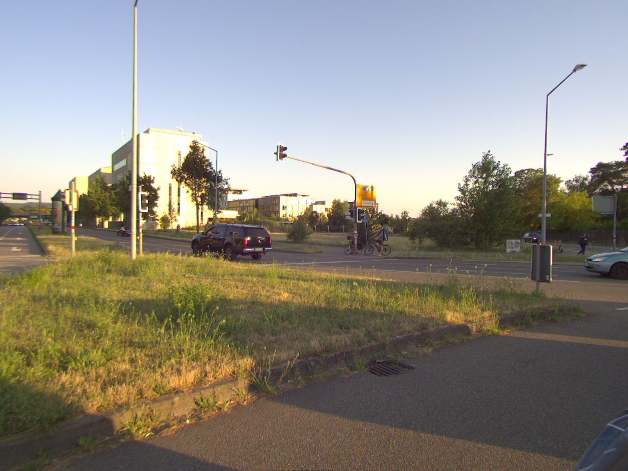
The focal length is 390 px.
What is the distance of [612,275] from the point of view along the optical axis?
1452 cm

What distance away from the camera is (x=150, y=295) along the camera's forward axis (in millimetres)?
7268

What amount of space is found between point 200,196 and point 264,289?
120 ft

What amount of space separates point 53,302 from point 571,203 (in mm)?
76962

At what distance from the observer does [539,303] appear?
729 cm

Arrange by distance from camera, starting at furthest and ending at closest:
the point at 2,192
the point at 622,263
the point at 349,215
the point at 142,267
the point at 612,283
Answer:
the point at 2,192 > the point at 349,215 > the point at 622,263 > the point at 612,283 > the point at 142,267

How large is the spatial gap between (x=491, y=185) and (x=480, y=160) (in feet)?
7.04

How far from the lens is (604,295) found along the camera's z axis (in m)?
9.56

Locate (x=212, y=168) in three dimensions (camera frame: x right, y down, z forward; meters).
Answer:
(-11.64, -7.40, 44.65)

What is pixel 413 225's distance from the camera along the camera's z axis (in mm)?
32487

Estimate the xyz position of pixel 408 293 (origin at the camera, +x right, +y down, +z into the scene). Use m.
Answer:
(1.91, 1.11, 7.90)

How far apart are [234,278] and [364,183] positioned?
59.5 ft

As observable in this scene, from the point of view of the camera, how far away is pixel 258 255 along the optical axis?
2020 centimetres

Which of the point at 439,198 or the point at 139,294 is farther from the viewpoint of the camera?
the point at 439,198

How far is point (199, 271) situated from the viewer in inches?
433

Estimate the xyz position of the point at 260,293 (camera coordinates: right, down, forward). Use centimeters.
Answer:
(-106, 111, 771)

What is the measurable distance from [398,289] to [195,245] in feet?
50.9

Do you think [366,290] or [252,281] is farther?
[252,281]

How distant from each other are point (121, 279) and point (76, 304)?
298 centimetres

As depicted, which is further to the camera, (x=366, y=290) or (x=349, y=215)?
(x=349, y=215)

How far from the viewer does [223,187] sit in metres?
44.4

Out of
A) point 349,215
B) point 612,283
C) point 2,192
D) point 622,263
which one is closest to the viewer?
point 612,283

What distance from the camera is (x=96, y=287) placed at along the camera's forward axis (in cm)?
801
